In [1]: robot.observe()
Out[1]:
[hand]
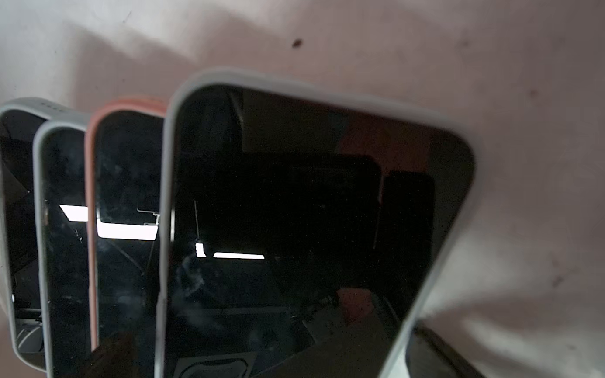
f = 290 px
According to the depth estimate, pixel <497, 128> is 80 millimeters from the camera.
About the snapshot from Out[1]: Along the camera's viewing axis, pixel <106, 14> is 102 millimeters out.
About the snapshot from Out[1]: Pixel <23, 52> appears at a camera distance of 124 millimeters.
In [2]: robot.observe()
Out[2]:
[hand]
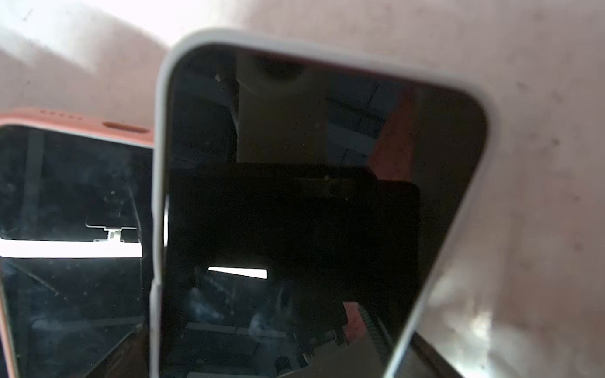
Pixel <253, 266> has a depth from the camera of 83 millimeters.
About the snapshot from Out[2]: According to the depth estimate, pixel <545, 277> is 88 millimeters from the camera.
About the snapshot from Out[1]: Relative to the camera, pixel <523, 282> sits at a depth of 89 millimeters.
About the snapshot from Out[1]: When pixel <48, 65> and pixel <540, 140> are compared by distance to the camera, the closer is pixel <540, 140>.
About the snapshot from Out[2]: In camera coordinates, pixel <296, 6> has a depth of 75 millimeters.
